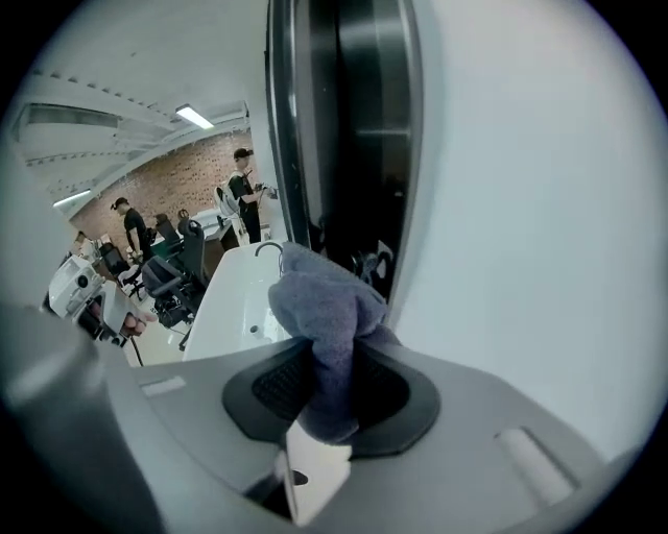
> Give me the depth of the cloth at 323,301.
Its depth is about 0.09 metres.
> Find the distance between the spot at pixel 222,135 and the camera.
Maybe 2.58 metres.
> Roughly how far is the cloth at 323,301 from the spot at pixel 287,193 in the actual scene?
Approximately 0.13 metres.
